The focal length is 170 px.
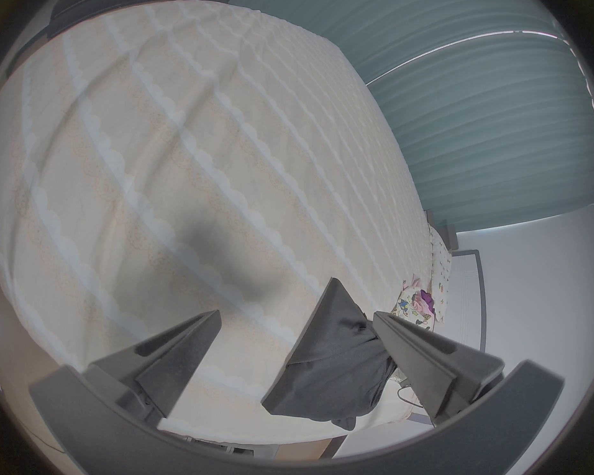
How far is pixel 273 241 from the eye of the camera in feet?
0.626

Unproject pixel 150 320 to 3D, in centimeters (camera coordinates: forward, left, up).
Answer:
(9.6, 11.6, -6.6)

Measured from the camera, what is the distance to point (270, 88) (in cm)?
21.7

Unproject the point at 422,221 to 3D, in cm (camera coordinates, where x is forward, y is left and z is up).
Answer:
(100.2, -88.0, 10.9)

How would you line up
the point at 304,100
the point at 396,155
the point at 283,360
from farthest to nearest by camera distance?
the point at 396,155 → the point at 304,100 → the point at 283,360

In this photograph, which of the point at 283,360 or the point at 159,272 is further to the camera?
the point at 283,360

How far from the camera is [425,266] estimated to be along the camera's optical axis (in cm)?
86.3

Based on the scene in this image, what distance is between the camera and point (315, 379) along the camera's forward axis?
17.8cm

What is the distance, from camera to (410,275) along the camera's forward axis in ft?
1.948

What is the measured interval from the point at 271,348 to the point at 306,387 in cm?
7.7

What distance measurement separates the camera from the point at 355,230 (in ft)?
1.047

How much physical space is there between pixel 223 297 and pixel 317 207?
17.8 centimetres

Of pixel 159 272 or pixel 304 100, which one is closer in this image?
pixel 159 272

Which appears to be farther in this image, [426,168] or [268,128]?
[426,168]

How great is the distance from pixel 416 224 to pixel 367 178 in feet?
2.077

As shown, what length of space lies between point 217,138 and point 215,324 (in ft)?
0.591

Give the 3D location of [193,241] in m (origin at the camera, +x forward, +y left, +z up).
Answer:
(0.133, 0.092, -0.004)

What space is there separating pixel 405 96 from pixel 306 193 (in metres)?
1.442

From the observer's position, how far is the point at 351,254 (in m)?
0.298

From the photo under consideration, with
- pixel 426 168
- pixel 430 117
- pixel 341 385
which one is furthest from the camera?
pixel 426 168

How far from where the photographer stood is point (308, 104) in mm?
278

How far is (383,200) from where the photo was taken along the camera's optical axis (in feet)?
1.518

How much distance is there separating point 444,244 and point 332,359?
5.274ft
